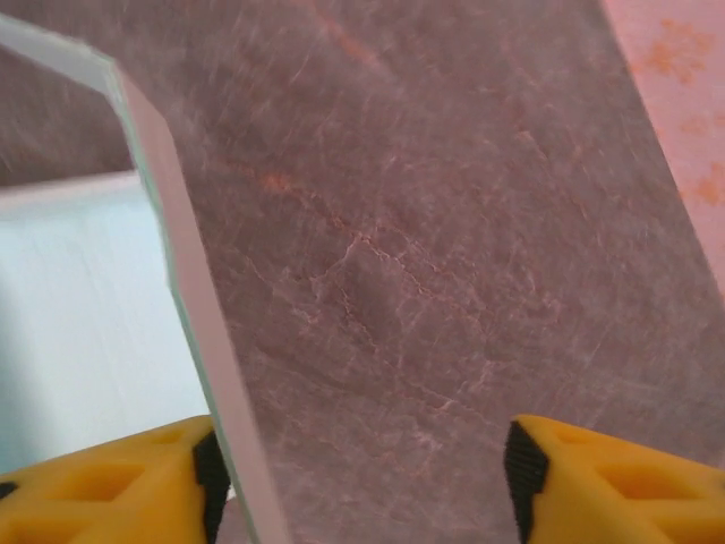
Which object has the greater depth, pixel 99,45 or pixel 416,380?
I think pixel 416,380.
Pixel 198,527 or pixel 272,220: which one is farther away from the camera?
Pixel 272,220 is the more distant one.
Along the camera's optical axis, how much farther is pixel 207,166 than pixel 220,469?
Roughly 15.3 cm.
How far away from the viewer does pixel 283,251 sit?
26.2 cm.
